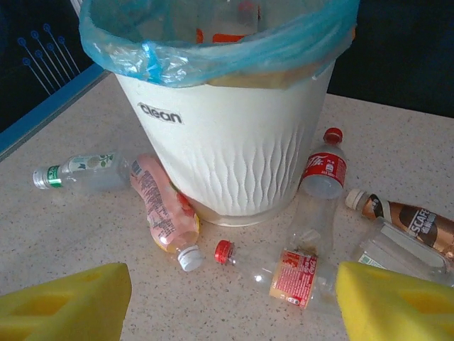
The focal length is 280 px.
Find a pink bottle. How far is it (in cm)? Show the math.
Position in the image: (172, 218)
Edge pixels: (149, 222), (187, 200)
Size in pixels = sqrt((187 - 149)^2 + (222 - 200)^2) = 44 px
Physical size: about 6.2 cm
Distance = focal length * physical size / size in pixels = 280 * 6.2 / 44 = 39.5 cm
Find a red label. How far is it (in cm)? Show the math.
Position in the image: (295, 270)
Edge pixels: (288, 301), (300, 254)
Size in pixels = sqrt((300 - 288)^2 + (301 - 254)^2) = 49 px
Physical size: about 5.7 cm
Distance = focal length * physical size / size in pixels = 280 * 5.7 / 49 = 32.6 cm
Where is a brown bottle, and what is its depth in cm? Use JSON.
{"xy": [434, 230], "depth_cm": 34.2}
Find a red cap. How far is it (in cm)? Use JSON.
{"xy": [333, 135], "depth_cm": 48.3}
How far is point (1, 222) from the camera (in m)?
0.48
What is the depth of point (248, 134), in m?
0.26
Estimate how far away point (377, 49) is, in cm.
51.7
